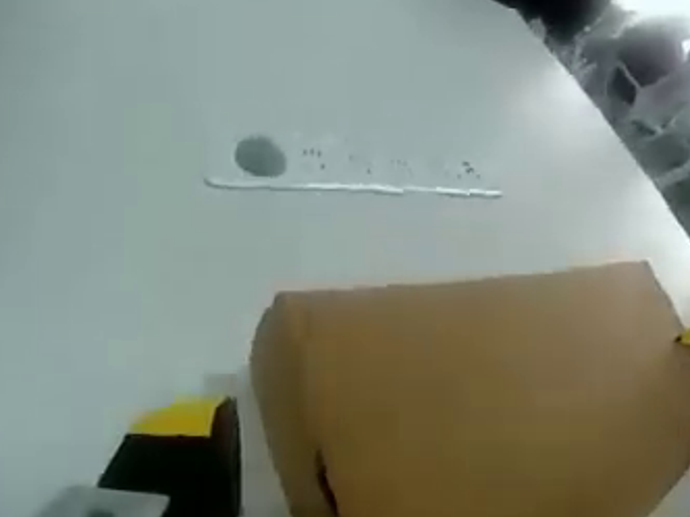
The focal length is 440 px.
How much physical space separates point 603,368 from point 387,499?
0.152m

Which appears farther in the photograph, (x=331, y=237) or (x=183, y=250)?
(x=331, y=237)

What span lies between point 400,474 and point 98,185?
9.87 inches

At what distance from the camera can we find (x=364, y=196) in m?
0.351

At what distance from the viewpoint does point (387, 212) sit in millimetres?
351

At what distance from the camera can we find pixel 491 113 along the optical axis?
0.518 m

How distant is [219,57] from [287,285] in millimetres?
235

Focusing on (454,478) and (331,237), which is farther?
(331,237)

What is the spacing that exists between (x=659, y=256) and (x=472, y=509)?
0.543 metres

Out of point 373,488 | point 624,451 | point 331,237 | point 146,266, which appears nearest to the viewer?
point 373,488

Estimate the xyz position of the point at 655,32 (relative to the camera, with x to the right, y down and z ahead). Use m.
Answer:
(2.016, -1.530, 2.119)

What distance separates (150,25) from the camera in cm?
35.7

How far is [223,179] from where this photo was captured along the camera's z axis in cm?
30.6

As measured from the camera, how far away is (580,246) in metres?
0.435

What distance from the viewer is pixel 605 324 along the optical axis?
234 millimetres

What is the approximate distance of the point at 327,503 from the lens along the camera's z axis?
0.459 ft

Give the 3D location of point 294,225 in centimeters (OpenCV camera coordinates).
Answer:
(-3.6, -2.3, 30.9)

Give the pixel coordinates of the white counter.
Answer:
(84, 84)
